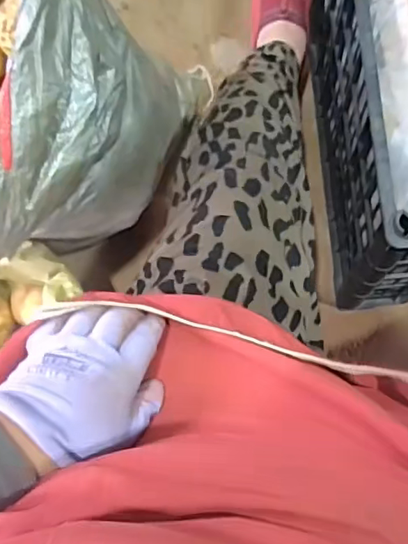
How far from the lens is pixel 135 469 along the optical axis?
0.265 metres

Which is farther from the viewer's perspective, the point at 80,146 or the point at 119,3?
the point at 119,3

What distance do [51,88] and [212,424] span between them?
1.030ft

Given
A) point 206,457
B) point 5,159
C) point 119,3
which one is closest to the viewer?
point 206,457

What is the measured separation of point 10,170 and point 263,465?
1.122ft

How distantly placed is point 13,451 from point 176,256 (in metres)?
0.224

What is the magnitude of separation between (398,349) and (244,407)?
49.4cm

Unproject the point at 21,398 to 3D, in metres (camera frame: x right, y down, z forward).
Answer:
(-0.114, 0.083, 0.337)

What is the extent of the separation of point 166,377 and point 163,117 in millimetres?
417

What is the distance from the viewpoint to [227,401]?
36.9 cm

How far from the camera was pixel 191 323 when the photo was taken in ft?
1.382

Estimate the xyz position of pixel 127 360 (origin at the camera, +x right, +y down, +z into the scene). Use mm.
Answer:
(-54, 67, 380)

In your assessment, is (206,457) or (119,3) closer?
(206,457)

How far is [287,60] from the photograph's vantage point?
760mm

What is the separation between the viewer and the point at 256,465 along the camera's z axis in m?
0.278

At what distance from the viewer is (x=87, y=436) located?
33.5cm

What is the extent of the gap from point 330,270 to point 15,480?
0.604 metres

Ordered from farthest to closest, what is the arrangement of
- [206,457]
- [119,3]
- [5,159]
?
[119,3] > [5,159] > [206,457]

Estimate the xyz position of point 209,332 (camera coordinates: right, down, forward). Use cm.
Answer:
(0.6, 5.2, 41.6)

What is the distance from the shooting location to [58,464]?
31.8 centimetres

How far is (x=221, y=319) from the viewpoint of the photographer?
1.381ft

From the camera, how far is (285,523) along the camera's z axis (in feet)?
0.722

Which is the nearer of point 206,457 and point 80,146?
point 206,457
